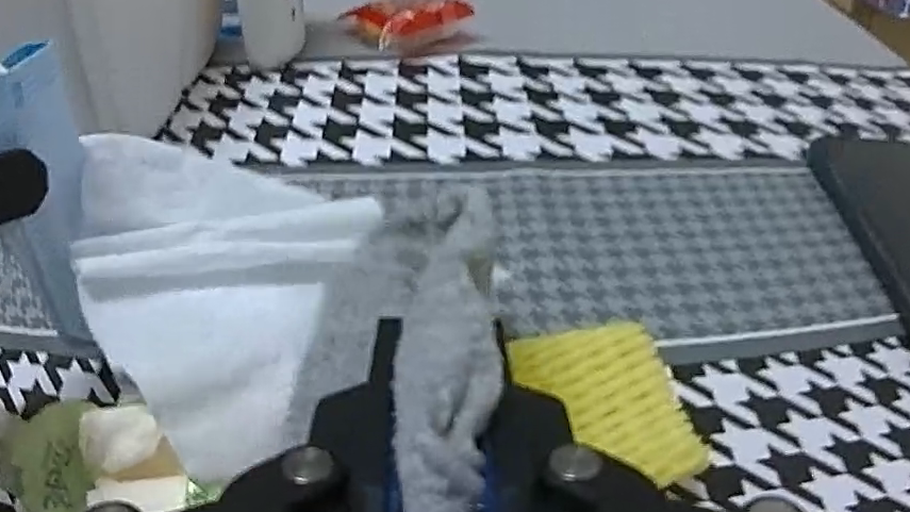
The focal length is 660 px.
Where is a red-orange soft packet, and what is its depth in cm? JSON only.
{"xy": [392, 22], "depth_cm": 39.9}
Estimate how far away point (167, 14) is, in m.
0.333
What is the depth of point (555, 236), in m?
0.256
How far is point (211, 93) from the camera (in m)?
0.370
